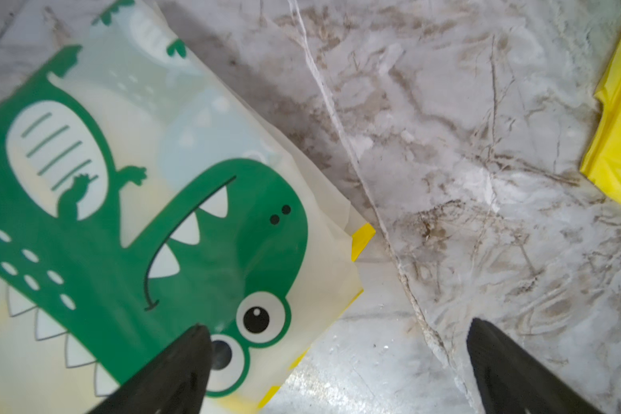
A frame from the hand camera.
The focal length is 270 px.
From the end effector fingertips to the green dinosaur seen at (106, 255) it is 12.2 cm.
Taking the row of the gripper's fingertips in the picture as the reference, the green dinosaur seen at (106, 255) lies above it.
